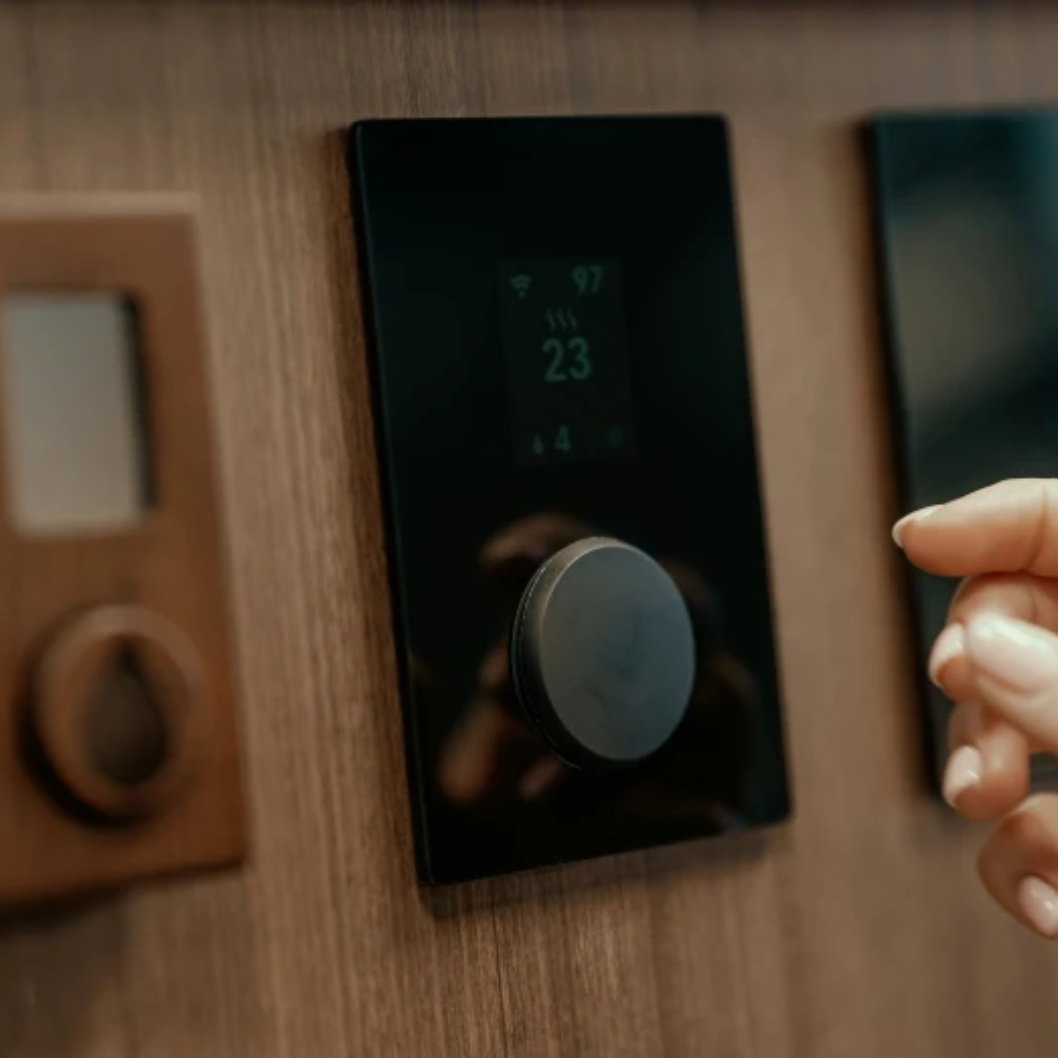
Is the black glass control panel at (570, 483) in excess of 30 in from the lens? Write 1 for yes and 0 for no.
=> 0
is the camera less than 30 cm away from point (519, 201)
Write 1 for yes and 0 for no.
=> 0
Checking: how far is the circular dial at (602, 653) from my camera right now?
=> 46.7 cm
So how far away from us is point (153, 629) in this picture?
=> 40.4 cm
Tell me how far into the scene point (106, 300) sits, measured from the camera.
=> 40.8 cm
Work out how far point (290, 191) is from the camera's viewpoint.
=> 45.6 cm
